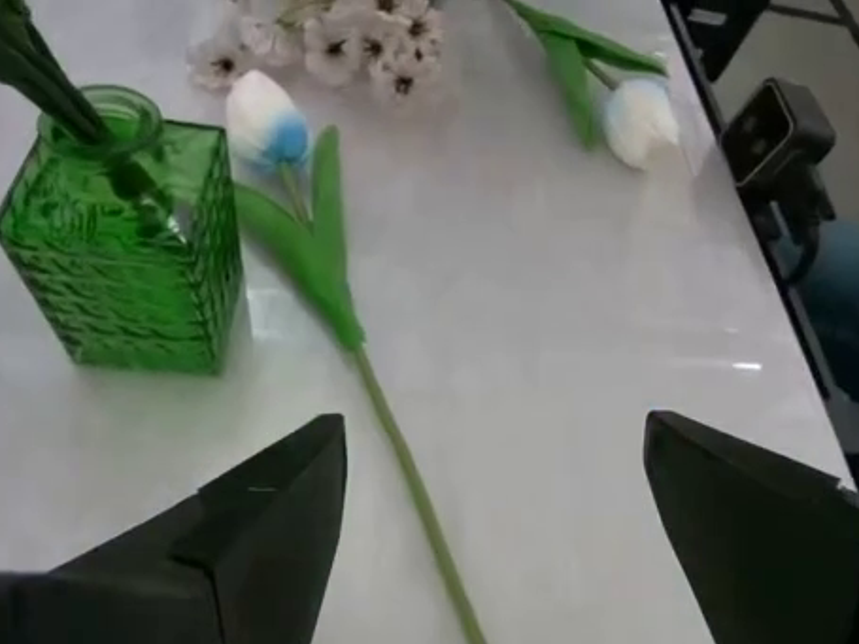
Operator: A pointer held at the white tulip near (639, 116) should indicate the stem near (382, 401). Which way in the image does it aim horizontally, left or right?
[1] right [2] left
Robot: 2
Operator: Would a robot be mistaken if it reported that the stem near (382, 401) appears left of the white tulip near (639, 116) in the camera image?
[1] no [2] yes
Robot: 1
